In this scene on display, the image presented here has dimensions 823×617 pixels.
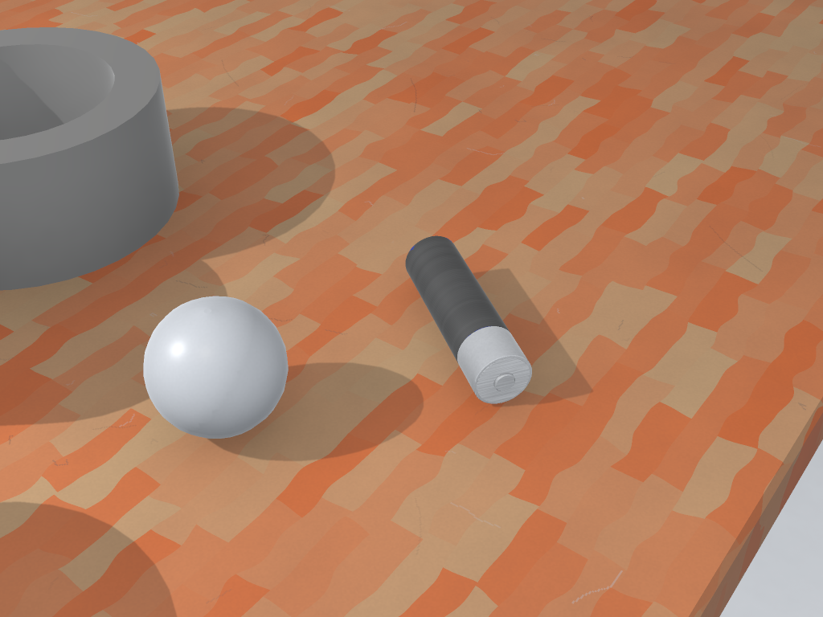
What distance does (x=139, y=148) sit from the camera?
0.36 m

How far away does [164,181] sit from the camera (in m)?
0.38

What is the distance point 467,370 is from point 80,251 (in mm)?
144

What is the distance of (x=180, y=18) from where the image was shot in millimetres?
539

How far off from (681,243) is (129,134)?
0.643 feet

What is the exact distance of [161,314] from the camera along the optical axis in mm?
346

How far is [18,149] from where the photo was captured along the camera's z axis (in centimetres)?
33.6

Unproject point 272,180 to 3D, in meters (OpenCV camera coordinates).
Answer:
(-0.054, -0.050, 0.413)

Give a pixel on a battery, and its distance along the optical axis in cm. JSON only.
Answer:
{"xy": [468, 321], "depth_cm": 31.4}

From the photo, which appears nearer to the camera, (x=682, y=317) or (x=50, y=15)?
(x=682, y=317)

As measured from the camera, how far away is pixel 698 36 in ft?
1.70

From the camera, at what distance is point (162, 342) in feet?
0.92

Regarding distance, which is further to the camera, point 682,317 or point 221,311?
point 682,317

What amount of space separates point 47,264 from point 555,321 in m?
0.17

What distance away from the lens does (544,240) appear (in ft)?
1.24

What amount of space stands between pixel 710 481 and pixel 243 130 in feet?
0.83

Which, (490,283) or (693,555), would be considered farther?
(490,283)

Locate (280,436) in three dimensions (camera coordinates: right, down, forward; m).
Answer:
(-0.037, 0.037, 0.301)
